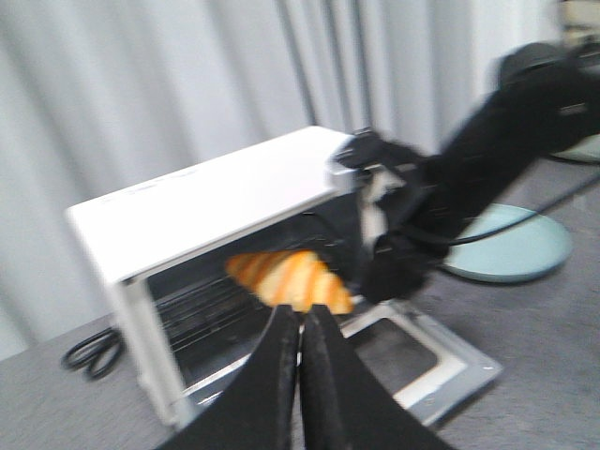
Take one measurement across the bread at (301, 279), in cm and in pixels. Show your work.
Actual size ~ 12.7 cm
Edges: (232, 276), (341, 282)
Size in the image = sqrt((341 - 232)**2 + (282 - 276)**2) = 109 px
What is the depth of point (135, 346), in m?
0.404
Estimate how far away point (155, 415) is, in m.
0.497
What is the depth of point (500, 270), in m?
0.635
